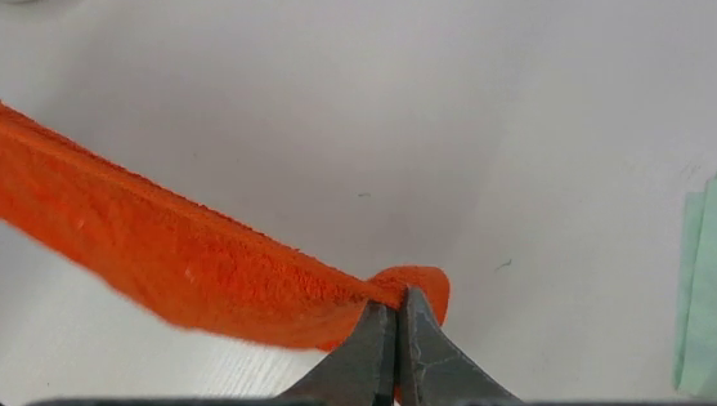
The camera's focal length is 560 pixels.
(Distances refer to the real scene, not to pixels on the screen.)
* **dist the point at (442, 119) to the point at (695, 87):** 229 millimeters
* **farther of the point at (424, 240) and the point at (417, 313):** The point at (424, 240)
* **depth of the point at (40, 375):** 488 millimeters
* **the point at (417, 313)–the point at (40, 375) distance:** 482 millimeters
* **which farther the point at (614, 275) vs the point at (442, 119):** The point at (442, 119)
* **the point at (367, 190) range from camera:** 495 millimeters
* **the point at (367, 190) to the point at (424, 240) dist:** 68 millimeters
